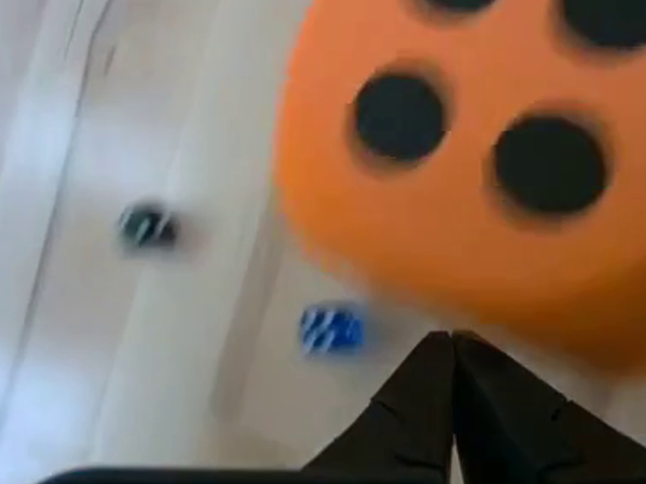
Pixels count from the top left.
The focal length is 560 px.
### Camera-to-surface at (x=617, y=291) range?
roughly 0.070 metres

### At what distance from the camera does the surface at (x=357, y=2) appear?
roughly 0.091 metres

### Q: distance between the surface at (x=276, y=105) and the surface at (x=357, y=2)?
roughly 0.108 metres

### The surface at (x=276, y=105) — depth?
roughly 0.197 metres

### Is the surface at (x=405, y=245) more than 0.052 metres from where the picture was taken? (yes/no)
yes

